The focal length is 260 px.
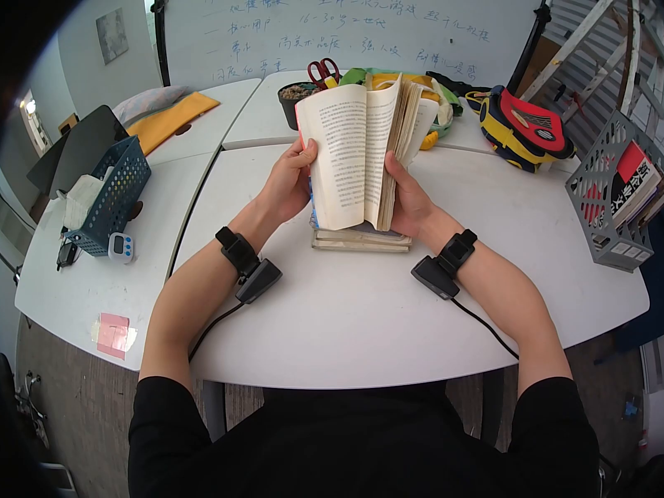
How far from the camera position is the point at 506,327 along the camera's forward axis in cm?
27.9

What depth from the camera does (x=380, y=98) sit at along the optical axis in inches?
13.53

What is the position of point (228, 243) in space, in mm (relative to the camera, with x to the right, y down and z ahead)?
(-137, -9, 318)

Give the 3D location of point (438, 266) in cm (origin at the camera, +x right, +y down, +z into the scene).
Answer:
(14.8, 2.3, 33.2)

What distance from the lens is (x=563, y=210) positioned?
1.410ft

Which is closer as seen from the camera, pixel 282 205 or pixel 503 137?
pixel 282 205

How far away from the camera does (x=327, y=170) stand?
337 mm

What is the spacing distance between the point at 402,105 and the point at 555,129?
54.6cm

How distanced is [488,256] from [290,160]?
0.983 ft

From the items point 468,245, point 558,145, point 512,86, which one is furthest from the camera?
point 512,86

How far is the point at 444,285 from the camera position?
32.6cm

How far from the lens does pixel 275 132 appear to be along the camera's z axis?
0.552m

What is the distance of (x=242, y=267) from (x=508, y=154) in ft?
2.063

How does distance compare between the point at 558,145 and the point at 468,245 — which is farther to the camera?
the point at 558,145

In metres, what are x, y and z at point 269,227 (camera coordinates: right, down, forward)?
(-0.088, -0.030, 0.353)

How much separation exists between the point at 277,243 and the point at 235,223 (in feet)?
0.299

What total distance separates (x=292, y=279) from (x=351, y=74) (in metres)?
0.586

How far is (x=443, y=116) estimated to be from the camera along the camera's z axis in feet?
1.745

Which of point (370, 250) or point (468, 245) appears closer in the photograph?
point (468, 245)

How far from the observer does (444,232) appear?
1.067 feet

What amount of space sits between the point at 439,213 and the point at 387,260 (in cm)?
10.5

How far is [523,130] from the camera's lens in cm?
43.2

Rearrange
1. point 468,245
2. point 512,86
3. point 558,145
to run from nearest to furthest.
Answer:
point 468,245
point 558,145
point 512,86
